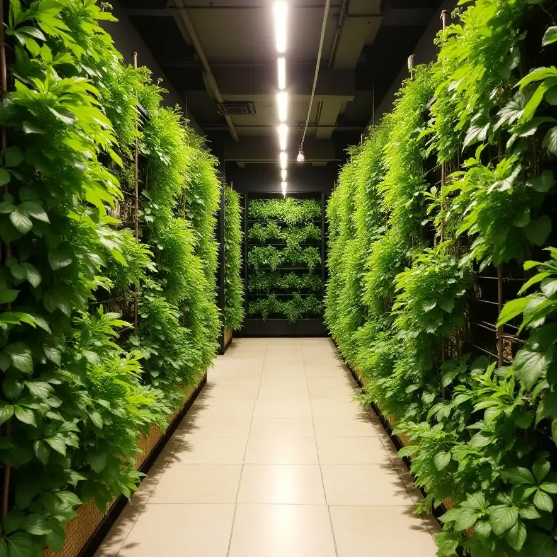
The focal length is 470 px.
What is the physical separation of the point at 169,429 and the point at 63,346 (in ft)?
8.20

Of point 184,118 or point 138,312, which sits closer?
point 138,312

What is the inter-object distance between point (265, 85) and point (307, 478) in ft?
15.5

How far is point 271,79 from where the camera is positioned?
603 centimetres

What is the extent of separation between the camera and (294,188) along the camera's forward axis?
1031cm

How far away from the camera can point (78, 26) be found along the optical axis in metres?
1.98

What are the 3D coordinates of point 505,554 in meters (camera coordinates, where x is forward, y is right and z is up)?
(1.86, 0.89, -1.08)

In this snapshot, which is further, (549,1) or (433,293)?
(433,293)

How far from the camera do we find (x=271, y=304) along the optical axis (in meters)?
10.2

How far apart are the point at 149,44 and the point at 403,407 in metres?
4.50

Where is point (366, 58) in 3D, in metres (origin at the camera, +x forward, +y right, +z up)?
(5.62, 1.06, 2.65)

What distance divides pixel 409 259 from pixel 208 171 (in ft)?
8.56

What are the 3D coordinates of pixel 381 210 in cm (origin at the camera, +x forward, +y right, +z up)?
(367, 80, 53)

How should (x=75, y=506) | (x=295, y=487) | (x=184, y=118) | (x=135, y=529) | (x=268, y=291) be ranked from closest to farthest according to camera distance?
(x=75, y=506), (x=135, y=529), (x=295, y=487), (x=184, y=118), (x=268, y=291)

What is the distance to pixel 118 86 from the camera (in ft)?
8.30

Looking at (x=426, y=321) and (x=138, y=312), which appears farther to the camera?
(x=138, y=312)

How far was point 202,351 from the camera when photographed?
4673 millimetres

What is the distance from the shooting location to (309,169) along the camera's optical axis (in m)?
10.2

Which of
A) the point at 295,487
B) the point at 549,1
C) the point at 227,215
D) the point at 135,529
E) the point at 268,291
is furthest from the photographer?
the point at 268,291

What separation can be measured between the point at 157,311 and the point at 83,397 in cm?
156

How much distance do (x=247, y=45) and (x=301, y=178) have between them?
5019mm

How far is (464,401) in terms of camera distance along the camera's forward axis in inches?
89.7

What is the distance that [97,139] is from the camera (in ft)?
6.29
